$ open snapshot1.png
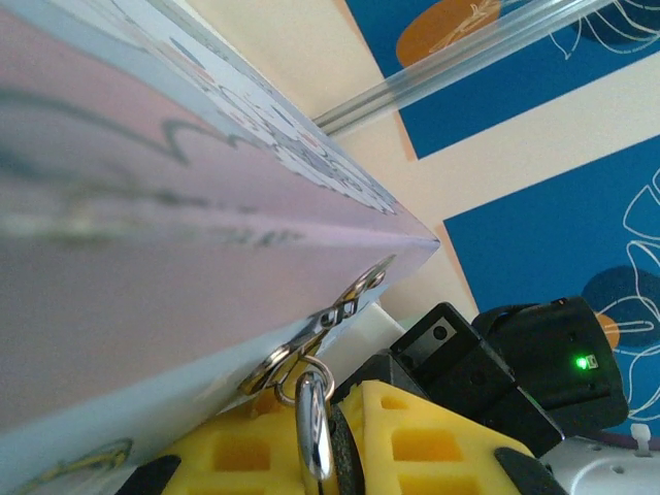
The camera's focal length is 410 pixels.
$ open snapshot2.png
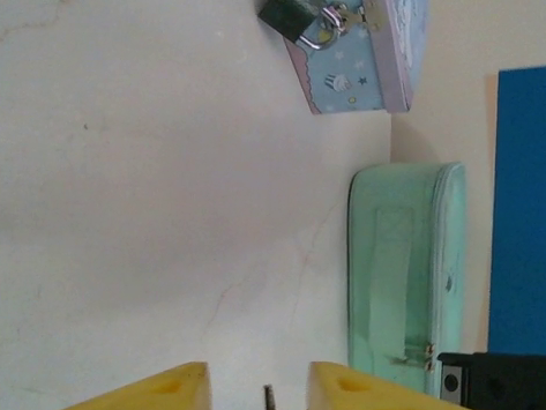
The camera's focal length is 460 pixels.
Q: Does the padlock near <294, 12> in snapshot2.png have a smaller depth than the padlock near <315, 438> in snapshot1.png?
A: No
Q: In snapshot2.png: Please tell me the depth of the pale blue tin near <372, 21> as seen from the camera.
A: 28.7 cm
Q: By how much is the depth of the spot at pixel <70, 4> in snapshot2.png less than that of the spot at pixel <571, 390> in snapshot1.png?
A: 4.9 cm
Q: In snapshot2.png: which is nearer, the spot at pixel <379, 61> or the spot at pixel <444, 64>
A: The spot at pixel <379, 61>
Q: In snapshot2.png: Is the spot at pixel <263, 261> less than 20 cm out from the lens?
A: No
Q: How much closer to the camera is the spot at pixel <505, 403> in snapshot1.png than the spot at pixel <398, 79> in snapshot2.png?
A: 15.5 cm
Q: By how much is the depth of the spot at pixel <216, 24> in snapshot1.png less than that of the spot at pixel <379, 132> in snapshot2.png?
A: 11.5 cm
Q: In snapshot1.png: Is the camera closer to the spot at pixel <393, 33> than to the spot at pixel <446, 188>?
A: Yes
